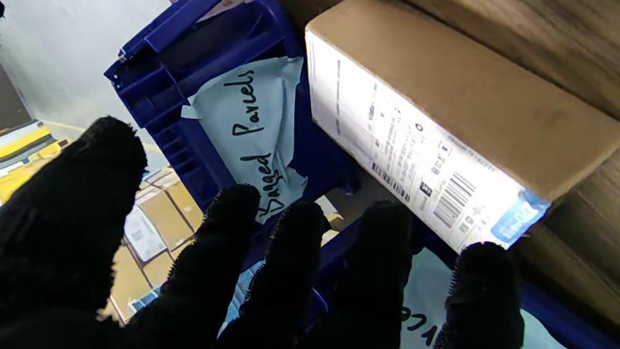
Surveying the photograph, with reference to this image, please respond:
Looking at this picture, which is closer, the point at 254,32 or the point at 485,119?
the point at 485,119

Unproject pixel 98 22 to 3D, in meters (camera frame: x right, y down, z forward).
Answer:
(-0.400, -0.289, 0.661)

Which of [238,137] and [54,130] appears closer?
[238,137]

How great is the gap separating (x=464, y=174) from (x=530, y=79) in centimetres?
4.5

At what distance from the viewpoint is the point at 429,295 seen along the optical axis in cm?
25.6

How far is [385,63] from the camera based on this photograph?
177 mm

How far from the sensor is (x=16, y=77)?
59.8cm

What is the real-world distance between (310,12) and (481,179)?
176 mm

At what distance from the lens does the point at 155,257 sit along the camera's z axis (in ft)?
1.627

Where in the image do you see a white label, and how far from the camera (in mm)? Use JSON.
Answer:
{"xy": [446, 135], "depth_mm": 159}

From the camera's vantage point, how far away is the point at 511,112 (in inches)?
6.21

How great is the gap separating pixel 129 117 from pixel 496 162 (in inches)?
22.62

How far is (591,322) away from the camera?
0.234 meters

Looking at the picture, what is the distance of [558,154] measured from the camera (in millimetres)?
148

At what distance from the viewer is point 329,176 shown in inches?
13.33

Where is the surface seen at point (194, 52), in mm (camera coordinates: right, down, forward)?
(-89, -94, 281)

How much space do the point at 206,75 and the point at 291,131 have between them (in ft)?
0.280

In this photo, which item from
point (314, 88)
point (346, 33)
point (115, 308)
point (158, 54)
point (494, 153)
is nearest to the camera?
point (494, 153)
